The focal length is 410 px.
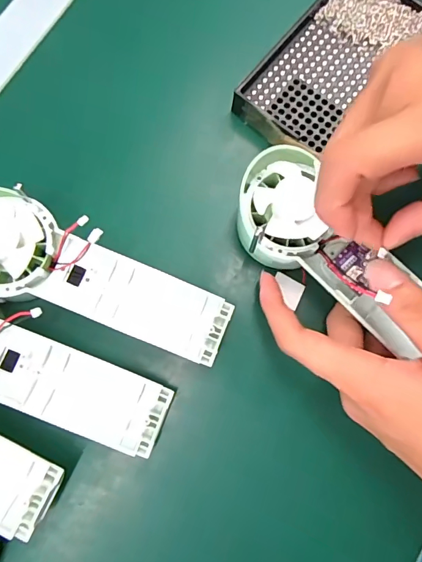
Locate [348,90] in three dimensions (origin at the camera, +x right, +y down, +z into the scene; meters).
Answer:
(0.094, -0.131, 0.280)

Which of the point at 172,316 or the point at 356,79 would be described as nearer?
the point at 172,316

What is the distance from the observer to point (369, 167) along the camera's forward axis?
17.0cm

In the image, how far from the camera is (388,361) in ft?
0.69

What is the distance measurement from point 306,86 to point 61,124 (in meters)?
0.18

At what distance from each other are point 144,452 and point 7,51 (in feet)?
0.98

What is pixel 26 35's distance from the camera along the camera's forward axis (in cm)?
29.7

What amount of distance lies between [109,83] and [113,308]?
0.634 ft

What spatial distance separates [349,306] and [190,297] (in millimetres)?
94

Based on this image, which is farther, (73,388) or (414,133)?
(73,388)

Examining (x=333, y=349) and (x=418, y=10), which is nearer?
(x=333, y=349)

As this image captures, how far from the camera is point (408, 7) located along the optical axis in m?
0.28

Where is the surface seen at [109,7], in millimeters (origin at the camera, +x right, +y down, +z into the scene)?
(-80, -216, 313)

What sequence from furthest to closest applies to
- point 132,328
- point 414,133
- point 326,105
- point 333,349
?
point 326,105 → point 132,328 → point 333,349 → point 414,133

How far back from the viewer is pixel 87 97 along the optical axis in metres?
0.32

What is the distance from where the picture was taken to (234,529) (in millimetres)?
808

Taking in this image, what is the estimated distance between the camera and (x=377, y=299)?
21.1 centimetres

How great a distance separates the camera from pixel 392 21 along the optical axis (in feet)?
0.93

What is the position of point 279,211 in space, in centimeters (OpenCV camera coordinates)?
(4.0, -4.1, 23.9)

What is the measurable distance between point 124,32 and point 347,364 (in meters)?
0.30

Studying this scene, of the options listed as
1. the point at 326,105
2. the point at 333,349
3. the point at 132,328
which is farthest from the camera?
the point at 326,105

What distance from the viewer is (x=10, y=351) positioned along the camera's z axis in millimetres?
248

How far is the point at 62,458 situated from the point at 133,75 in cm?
29.0
